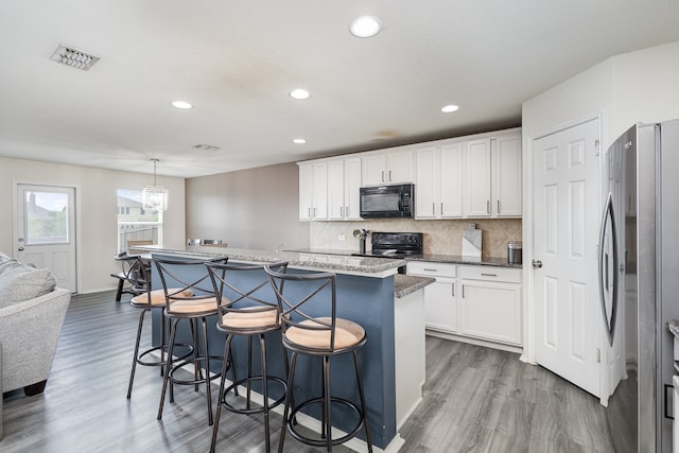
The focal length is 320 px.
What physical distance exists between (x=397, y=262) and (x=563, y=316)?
1.74 m

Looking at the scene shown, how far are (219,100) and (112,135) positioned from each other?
198cm

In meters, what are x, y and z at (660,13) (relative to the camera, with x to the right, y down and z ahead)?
(1.74, -1.16, 1.74)

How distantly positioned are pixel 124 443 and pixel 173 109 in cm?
275

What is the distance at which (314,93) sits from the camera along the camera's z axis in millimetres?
2770

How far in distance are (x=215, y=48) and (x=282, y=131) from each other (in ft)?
5.98

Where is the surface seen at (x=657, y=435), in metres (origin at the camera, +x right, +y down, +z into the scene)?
(1.24, 0.82, 1.25)

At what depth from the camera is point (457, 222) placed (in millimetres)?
4020

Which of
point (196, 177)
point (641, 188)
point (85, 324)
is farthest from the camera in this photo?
point (196, 177)

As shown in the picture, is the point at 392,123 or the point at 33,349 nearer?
the point at 33,349

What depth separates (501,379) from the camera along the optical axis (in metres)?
2.65

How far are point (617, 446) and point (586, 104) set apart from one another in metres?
2.19

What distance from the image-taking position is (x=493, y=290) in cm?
324

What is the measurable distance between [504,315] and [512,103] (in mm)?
2052

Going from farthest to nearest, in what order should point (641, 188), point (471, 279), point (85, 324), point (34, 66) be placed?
1. point (85, 324)
2. point (471, 279)
3. point (34, 66)
4. point (641, 188)

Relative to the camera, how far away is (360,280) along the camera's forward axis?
1.80 meters

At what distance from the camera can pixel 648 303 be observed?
1.30 meters

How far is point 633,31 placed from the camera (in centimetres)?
189

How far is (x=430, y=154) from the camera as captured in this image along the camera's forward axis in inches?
155

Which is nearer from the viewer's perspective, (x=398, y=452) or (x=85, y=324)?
(x=398, y=452)

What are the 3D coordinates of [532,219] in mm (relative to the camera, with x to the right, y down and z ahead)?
(1730, -67, 2877)

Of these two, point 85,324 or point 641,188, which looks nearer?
point 641,188

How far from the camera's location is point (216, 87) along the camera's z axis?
2.64m
